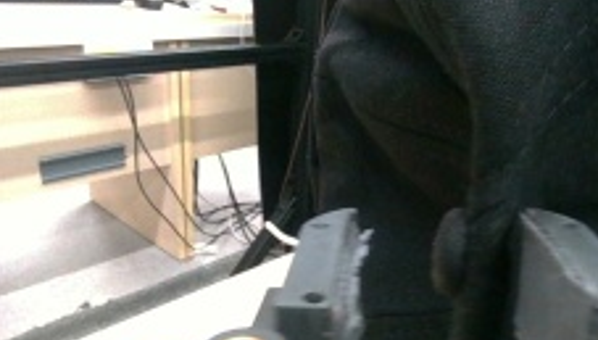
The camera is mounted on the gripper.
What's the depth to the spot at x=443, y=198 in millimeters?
roughly 167 mm
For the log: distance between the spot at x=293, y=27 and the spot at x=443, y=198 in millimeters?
roughly 1355 mm
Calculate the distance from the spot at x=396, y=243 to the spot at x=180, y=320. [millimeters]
roughly 447 mm
